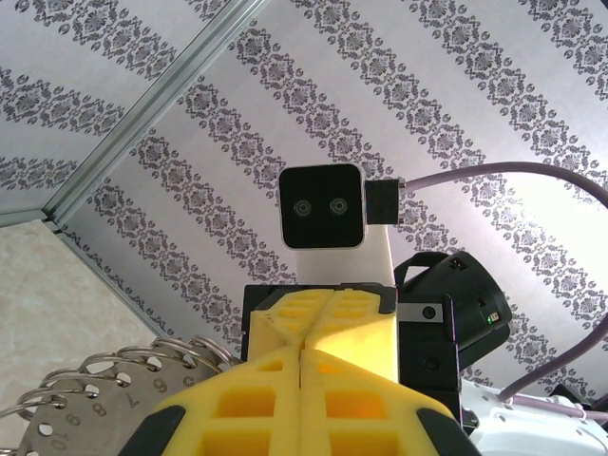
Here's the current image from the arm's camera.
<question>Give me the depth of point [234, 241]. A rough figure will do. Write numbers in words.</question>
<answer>seventy-two centimetres</answer>
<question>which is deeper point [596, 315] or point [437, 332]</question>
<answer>point [596, 315]</answer>
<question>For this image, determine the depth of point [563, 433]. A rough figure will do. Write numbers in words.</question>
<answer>thirty-two centimetres</answer>
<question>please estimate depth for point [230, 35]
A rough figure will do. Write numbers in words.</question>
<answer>sixty-six centimetres</answer>
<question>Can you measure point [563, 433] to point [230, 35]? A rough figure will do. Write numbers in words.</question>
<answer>seventy-one centimetres</answer>
